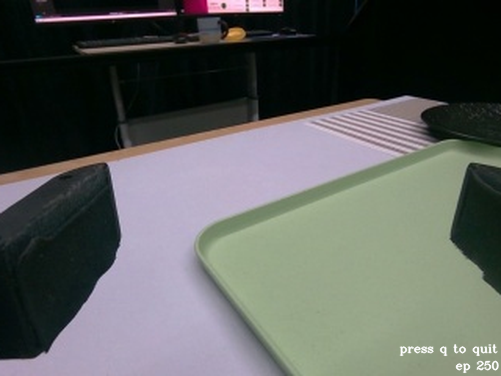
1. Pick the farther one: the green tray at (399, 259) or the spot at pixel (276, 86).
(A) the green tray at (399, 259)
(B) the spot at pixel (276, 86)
(B)
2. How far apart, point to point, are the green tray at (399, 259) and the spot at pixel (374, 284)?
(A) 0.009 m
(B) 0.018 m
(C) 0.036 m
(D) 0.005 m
(C)
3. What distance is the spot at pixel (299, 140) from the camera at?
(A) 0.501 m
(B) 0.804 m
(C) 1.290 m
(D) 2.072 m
(A)
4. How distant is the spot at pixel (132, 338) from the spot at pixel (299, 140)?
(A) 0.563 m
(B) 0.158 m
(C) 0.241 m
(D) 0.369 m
(D)
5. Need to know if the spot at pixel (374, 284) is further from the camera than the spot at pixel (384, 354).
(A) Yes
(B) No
(A)
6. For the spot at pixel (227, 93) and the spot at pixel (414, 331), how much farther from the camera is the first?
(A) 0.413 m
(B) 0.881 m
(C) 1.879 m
(C)
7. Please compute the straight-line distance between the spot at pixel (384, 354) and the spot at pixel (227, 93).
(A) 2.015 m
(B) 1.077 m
(A)
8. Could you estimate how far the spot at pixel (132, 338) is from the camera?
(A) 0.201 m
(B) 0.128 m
(A)
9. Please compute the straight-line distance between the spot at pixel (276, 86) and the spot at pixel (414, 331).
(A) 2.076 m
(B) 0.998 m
(A)
